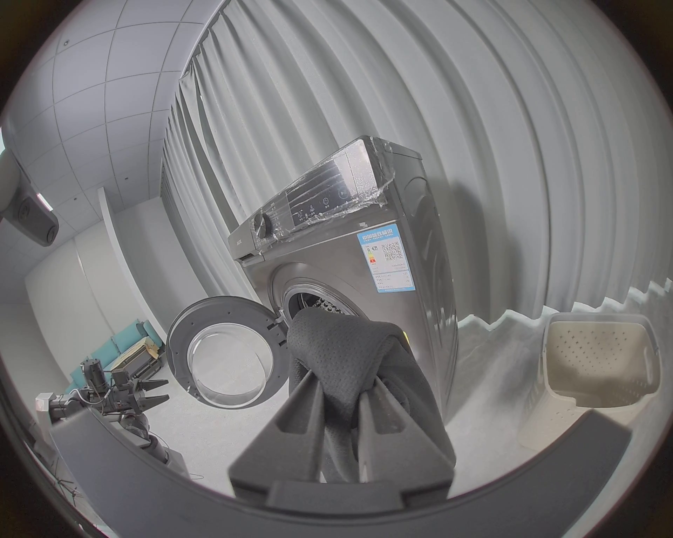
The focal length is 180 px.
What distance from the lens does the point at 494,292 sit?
0.675 m

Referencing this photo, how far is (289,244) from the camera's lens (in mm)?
390

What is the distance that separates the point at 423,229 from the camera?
1.066 feet

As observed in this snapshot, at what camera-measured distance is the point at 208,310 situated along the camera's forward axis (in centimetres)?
50.1

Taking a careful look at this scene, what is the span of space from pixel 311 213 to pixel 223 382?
2.208 feet

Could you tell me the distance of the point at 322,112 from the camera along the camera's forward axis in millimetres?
752

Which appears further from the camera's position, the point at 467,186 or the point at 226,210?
the point at 226,210

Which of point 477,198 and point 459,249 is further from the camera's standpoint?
point 459,249

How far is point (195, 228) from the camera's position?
1.948 meters

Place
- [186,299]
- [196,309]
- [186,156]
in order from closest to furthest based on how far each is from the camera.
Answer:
[196,309] → [186,156] → [186,299]

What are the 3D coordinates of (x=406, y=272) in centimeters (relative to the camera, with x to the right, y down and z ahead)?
(10.6, 0.6, 27.2)

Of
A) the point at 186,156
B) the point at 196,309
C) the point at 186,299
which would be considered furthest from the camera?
the point at 186,299

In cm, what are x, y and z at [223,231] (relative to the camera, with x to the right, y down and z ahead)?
(-106.9, -34.7, 152.0)

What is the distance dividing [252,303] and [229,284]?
1888 millimetres

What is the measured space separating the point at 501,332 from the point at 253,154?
1.819 m

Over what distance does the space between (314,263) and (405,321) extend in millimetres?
214

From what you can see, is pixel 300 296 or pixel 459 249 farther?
pixel 459 249

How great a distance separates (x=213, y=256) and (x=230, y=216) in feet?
2.838

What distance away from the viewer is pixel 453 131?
0.496 meters

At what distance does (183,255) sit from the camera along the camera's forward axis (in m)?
3.402

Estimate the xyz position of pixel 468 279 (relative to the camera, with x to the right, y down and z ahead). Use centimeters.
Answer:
(63.9, 5.2, 77.5)

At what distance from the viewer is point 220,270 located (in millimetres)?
2069

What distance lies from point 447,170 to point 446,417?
963 mm
